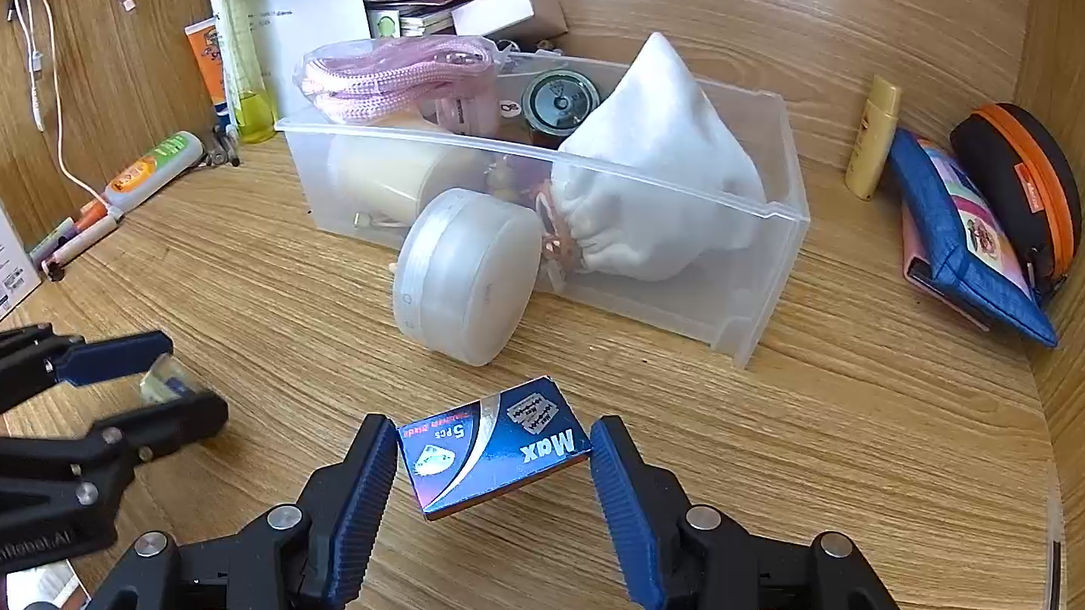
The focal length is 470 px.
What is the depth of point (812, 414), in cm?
15.8
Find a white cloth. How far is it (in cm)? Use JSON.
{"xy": [659, 124], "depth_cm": 16.8}
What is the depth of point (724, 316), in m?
0.172
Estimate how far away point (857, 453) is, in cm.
14.0
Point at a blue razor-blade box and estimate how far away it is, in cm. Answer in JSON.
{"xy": [499, 443], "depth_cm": 11.7}
